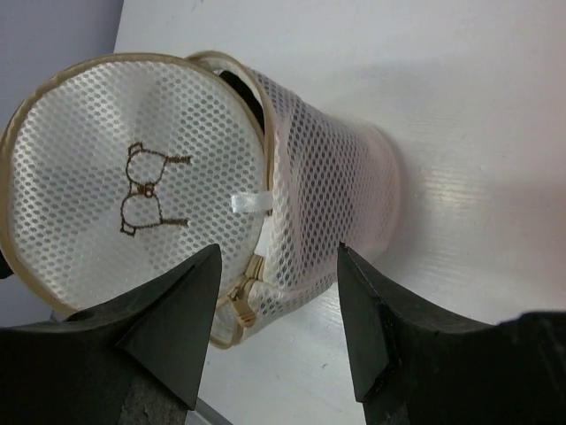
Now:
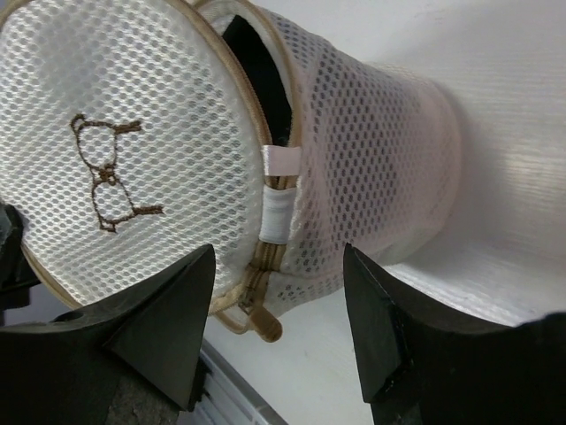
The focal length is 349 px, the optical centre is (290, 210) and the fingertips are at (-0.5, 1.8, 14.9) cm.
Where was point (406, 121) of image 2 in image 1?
[358, 163]
